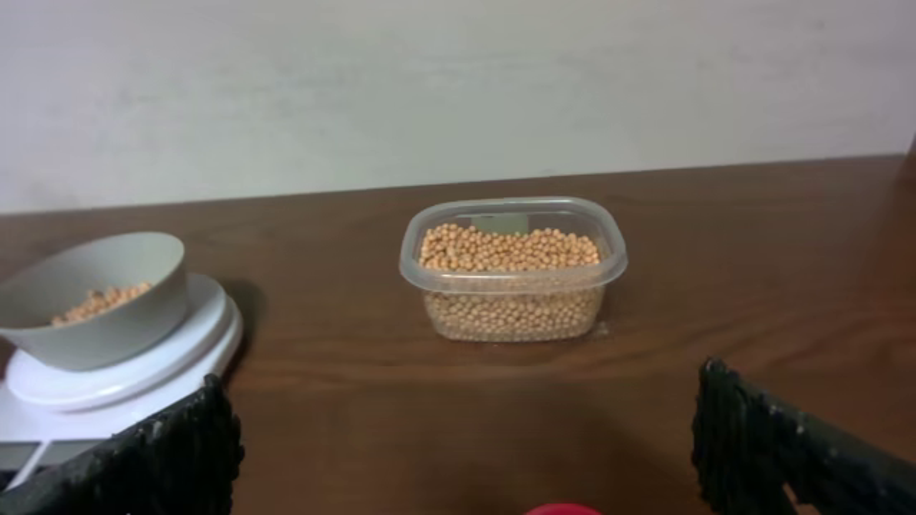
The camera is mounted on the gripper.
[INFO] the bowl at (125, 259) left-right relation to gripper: Left
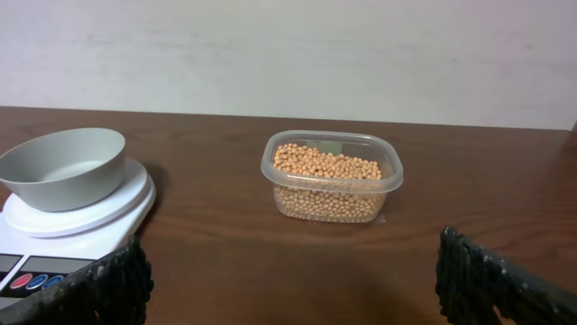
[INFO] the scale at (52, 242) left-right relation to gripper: Left
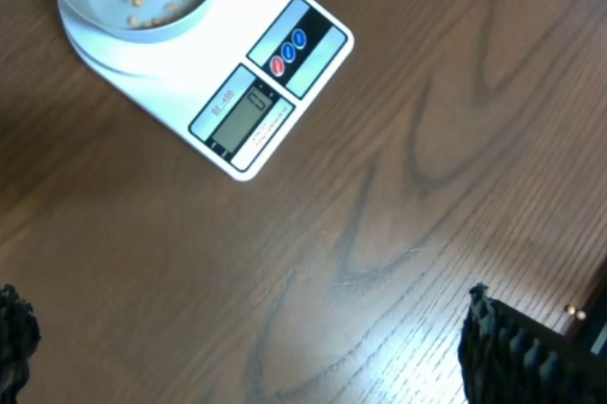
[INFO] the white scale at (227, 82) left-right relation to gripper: Left
